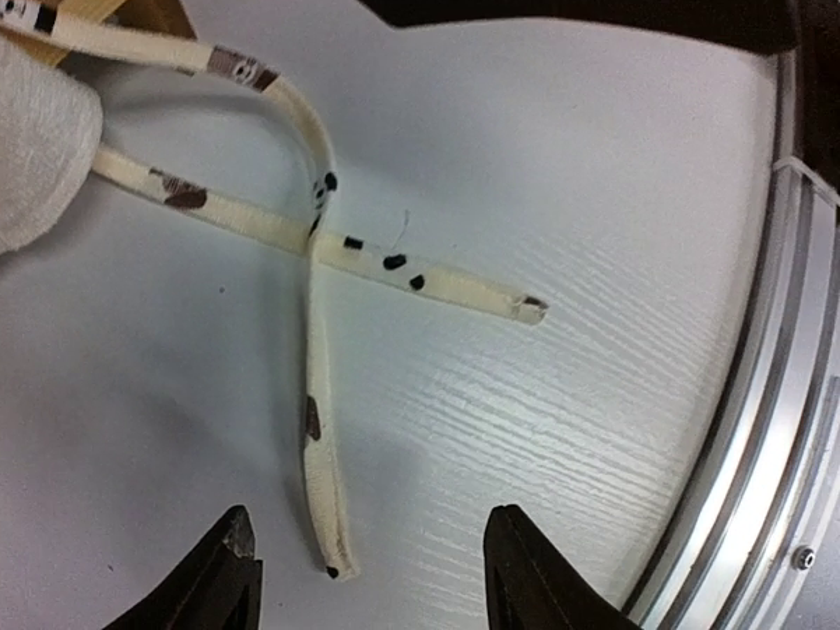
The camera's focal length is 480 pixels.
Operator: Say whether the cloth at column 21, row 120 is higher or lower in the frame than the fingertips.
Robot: Higher.
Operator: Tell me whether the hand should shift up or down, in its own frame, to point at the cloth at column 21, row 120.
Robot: Up.
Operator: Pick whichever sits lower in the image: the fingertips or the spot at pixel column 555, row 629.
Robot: The spot at pixel column 555, row 629.
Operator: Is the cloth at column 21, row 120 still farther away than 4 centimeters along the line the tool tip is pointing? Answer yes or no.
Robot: Yes.
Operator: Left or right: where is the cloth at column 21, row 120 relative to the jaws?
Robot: Left.
